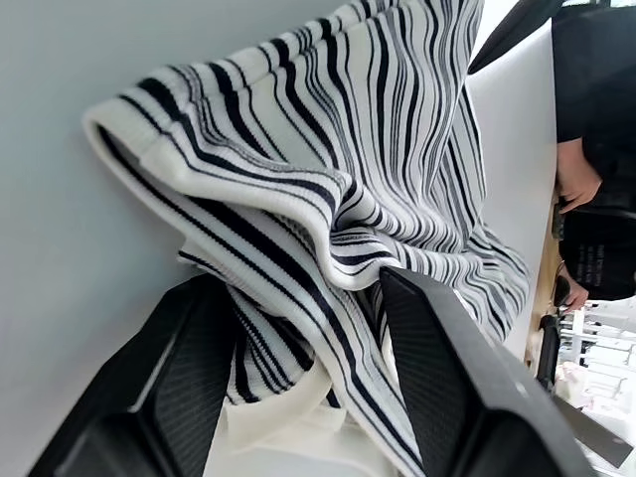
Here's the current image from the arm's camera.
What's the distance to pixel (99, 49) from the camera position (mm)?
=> 67 mm
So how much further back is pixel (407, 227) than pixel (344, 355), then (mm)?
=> 41 mm
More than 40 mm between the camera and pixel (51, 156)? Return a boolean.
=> true
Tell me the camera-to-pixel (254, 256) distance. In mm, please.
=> 74 mm
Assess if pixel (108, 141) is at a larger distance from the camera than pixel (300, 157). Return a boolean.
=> false
